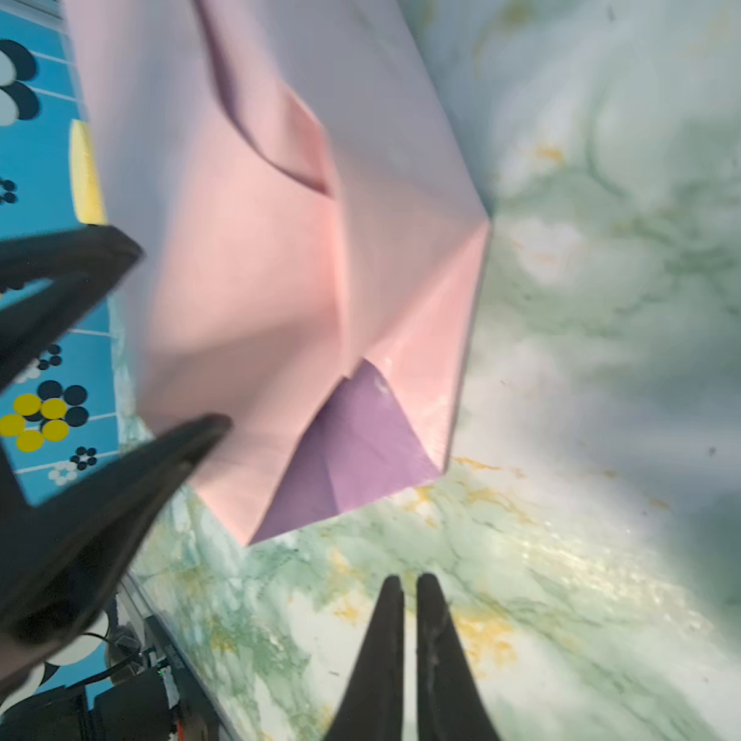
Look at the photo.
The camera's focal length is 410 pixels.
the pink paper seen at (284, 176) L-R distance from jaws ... Left: 2.3 cm
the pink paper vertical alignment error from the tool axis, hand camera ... Up: 8.1 cm
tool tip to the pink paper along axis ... 2.7 cm
